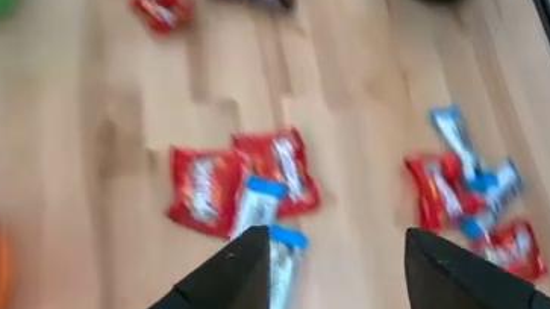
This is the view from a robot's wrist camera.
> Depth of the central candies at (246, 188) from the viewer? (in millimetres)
441 mm
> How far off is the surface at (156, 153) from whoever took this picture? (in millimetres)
458 mm
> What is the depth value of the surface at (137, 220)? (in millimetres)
434 mm
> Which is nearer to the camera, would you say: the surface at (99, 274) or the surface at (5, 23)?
the surface at (99, 274)
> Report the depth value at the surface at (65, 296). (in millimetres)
405 mm
